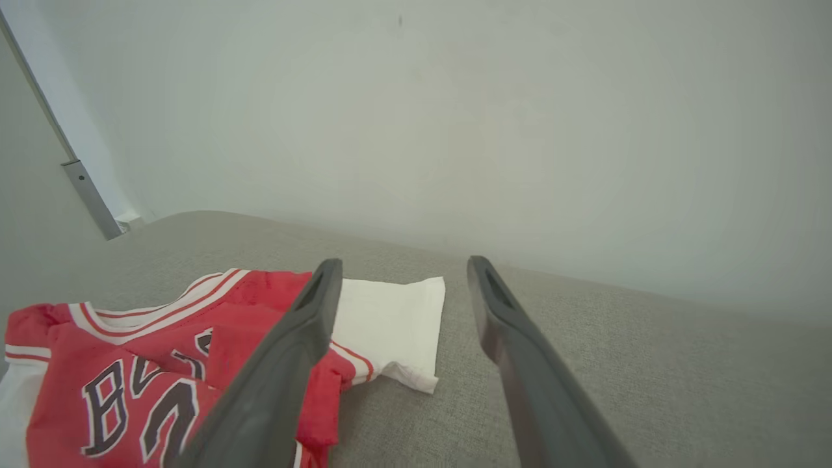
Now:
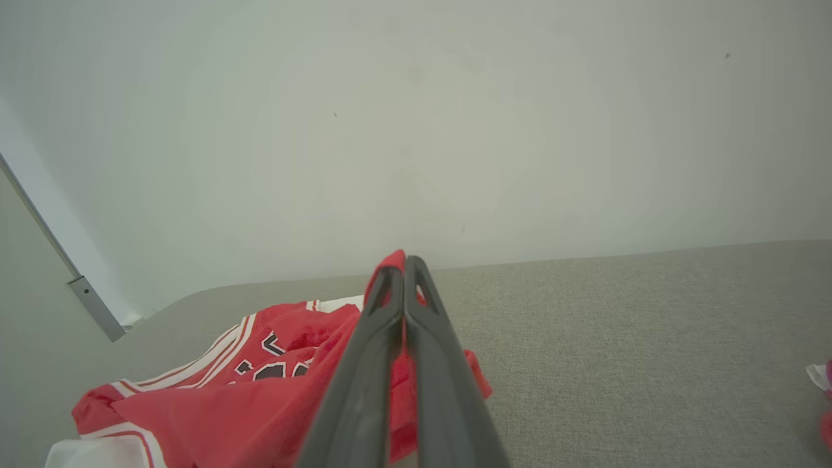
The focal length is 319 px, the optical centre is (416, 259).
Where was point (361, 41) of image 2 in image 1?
out of view
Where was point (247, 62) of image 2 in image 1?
out of view
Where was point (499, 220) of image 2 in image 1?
[584, 205]
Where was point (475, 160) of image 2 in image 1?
[580, 116]
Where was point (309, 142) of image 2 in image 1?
[357, 43]
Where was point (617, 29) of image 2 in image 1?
out of view
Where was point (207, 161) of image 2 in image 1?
[223, 46]
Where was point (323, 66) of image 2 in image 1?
out of view
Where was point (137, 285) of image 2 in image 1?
[135, 182]
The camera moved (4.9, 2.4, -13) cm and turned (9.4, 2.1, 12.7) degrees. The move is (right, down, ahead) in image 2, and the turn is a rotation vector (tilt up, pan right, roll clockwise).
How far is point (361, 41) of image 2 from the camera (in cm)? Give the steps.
Same point in image 1: out of view, so can't triangulate
Depth: about 52.3 cm
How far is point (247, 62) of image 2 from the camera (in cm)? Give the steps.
Same point in image 1: out of view, so can't triangulate
Depth: about 58.8 cm
